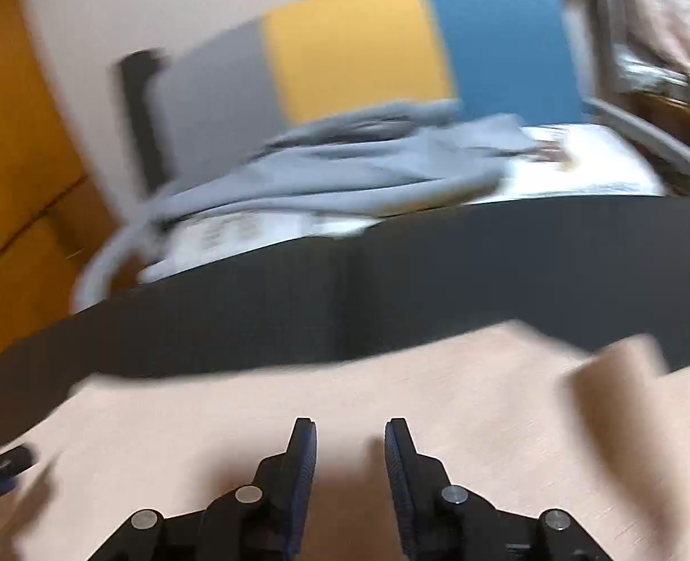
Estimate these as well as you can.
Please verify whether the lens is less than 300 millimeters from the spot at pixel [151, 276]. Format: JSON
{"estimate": false}
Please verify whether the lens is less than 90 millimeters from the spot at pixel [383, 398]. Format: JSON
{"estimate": false}
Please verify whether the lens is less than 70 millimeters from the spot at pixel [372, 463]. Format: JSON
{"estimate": false}
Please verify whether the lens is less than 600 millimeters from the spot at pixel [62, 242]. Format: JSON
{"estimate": false}
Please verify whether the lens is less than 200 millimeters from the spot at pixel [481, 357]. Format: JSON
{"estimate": true}
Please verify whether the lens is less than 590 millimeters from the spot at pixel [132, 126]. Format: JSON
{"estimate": false}
